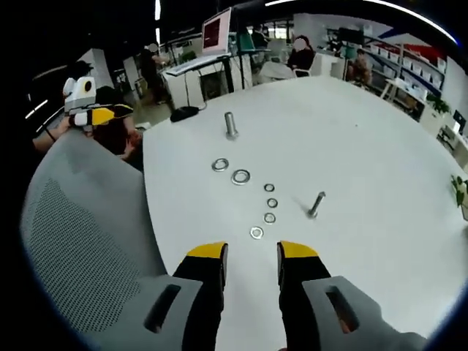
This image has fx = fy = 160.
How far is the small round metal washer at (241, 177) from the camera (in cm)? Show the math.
Physical size ≈ 3.5 cm
Opposite edges: (231, 177), (249, 177)
Size in pixels = 249 - 231 = 18 px
Depth = focal length · physical size / size in pixels = 160 · 3.5 / 18 = 31.1 cm
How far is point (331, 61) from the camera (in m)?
2.821
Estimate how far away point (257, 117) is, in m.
0.446
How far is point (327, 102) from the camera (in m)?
0.503
